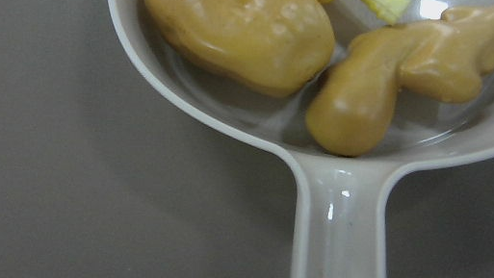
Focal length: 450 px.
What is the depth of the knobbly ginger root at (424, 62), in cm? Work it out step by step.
Real size ≈ 4.1 cm
Opposite edges: (405, 24), (444, 101)
Apparent size = √((444 - 405)² + (101 - 24)²) = 86 px
Distance from the camera = focal length × real size / apparent size = 450 × 4.1 / 86 = 21.5 cm
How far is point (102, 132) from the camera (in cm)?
23.0
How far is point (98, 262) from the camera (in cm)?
21.5
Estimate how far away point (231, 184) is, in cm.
22.4
